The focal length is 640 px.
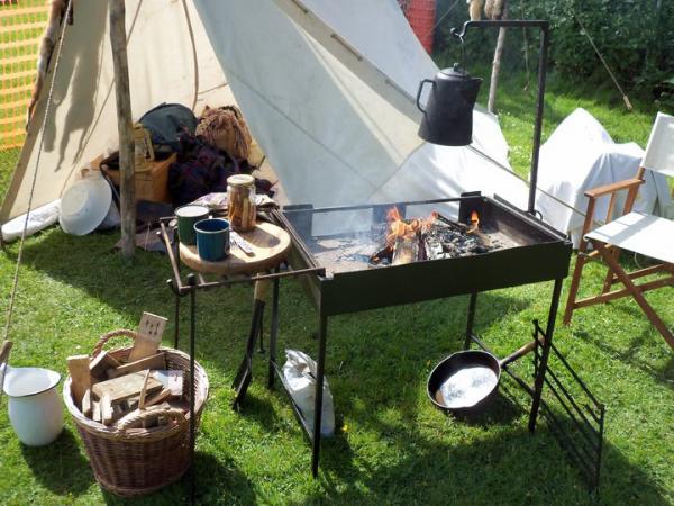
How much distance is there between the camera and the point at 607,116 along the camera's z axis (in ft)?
25.5

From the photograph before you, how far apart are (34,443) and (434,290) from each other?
6.01 ft

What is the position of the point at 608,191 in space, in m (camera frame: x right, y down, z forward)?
(1.62, -0.36, 3.83)

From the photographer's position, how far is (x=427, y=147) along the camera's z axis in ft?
17.6

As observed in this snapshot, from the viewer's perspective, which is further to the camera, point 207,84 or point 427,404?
point 207,84

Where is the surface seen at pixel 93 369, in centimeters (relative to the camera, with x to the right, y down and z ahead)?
(-102, 49, 269)

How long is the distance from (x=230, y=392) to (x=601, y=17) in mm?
7227

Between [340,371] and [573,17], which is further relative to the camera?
[573,17]

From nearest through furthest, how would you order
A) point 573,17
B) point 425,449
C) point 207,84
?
point 425,449 < point 207,84 < point 573,17

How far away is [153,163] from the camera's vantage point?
16.3 feet

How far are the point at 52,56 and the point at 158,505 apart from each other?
122 inches

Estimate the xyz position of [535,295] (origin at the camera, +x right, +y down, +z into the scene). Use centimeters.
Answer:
(131, 28, 425)

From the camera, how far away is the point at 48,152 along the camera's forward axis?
460 centimetres

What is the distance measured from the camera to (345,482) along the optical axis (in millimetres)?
2730

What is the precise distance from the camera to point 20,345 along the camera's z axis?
3.46 meters

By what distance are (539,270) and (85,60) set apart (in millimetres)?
3368

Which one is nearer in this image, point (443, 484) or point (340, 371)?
point (443, 484)

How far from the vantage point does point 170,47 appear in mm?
5348

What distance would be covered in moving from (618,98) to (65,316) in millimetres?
7158

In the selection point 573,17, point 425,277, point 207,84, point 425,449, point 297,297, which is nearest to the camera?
point 425,277

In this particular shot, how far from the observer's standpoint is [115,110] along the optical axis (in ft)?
15.9

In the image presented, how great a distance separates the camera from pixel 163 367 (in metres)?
2.83

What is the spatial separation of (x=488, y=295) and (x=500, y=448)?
1.43m
